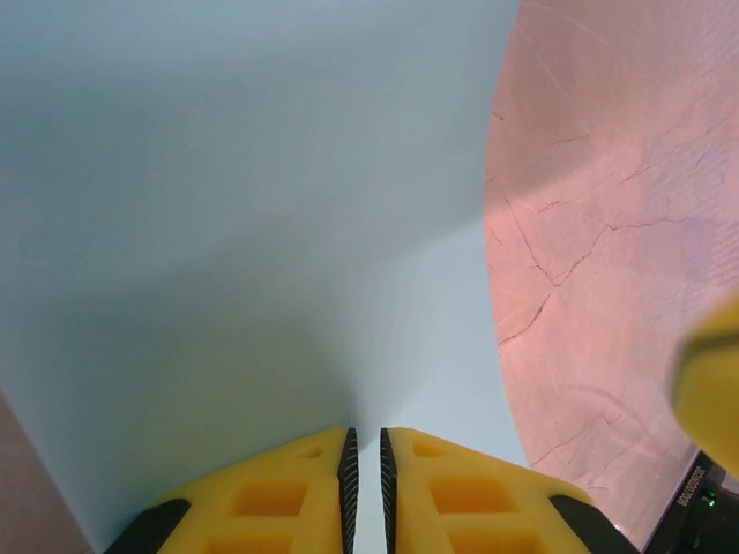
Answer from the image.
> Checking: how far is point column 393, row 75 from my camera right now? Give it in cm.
8.1 cm
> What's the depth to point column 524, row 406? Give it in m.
0.143 m
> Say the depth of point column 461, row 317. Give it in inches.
4.4 in
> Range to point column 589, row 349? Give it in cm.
16.8 cm
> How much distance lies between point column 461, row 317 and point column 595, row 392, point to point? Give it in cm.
10.7 cm
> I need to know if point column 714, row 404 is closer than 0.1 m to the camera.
Yes
